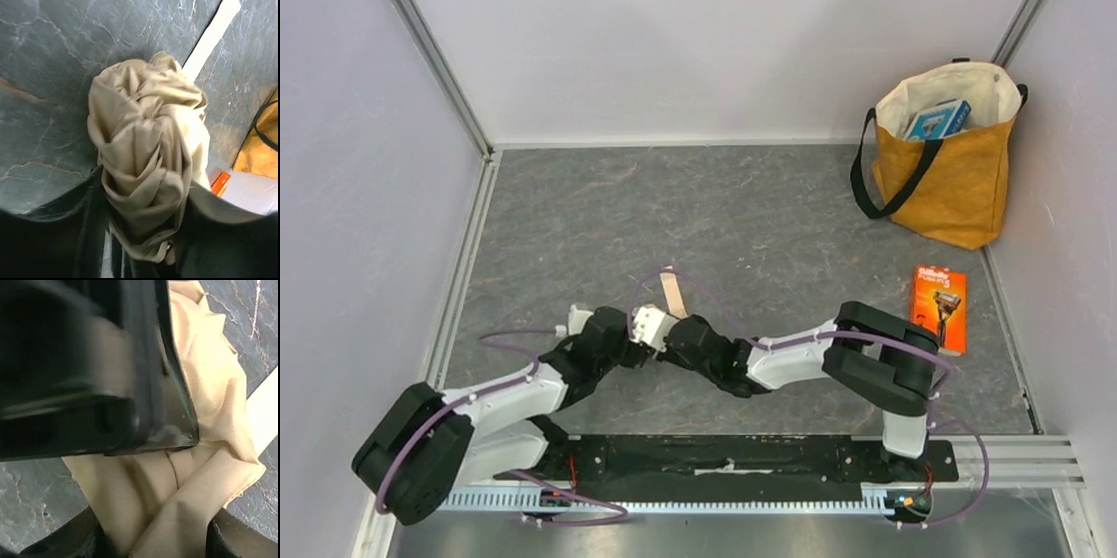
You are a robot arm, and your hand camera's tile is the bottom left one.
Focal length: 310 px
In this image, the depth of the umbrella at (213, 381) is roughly 4.6 inches.
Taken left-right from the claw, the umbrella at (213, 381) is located 0.9 inches to the right.
